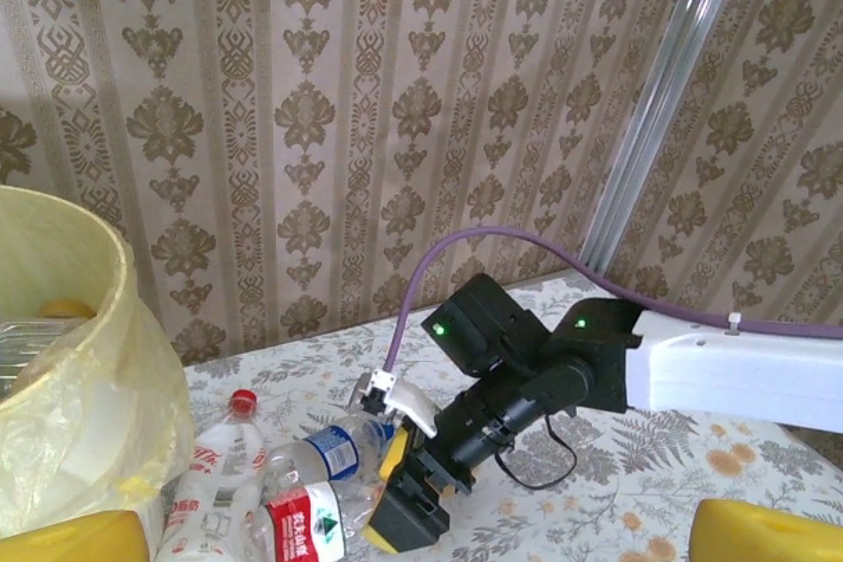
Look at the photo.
Is the pixel column number of the bin near <92, 436> higher than that of the image's centre column?
no
To tow the bin near <92, 436> toward the nearer side edge of the picture, do you pull it left?
yes
